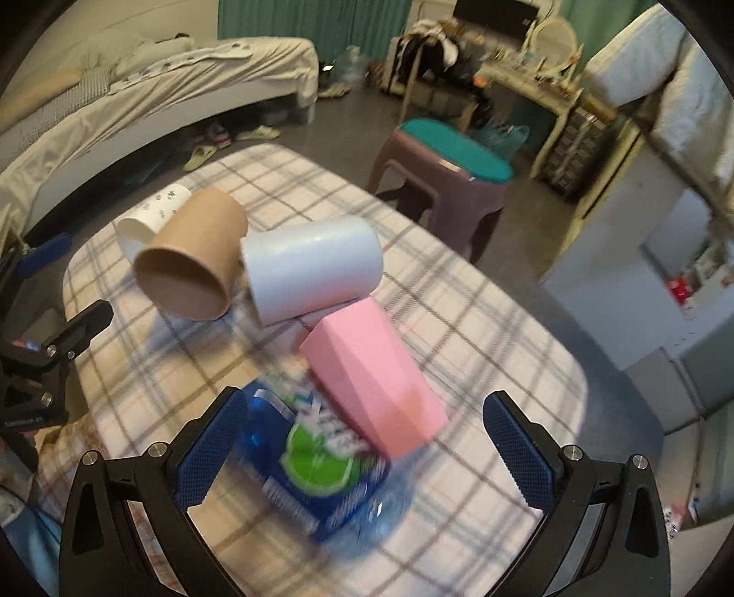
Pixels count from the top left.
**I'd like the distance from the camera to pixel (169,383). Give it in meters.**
0.185 meters

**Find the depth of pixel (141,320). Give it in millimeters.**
207 millimeters

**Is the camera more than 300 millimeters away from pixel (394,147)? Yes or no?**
yes

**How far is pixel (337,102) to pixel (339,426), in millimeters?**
2479 millimeters

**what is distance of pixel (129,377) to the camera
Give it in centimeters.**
17.8 centimeters

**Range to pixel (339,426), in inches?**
5.7 inches

